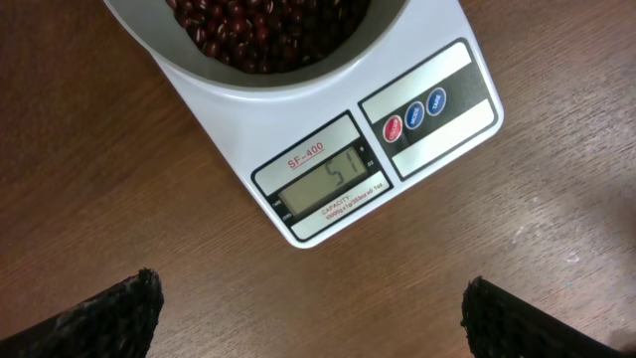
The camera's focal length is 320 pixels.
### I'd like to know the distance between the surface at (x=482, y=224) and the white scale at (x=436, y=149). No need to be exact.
The actual distance between the surface at (x=482, y=224) and the white scale at (x=436, y=149) is close to 70mm.

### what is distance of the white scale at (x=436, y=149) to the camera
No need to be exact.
Looking through the camera, the white scale at (x=436, y=149) is about 194mm away.

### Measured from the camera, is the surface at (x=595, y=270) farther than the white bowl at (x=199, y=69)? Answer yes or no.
yes

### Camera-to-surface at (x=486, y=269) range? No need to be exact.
The distance between the lens and the surface at (x=486, y=269) is 229mm.

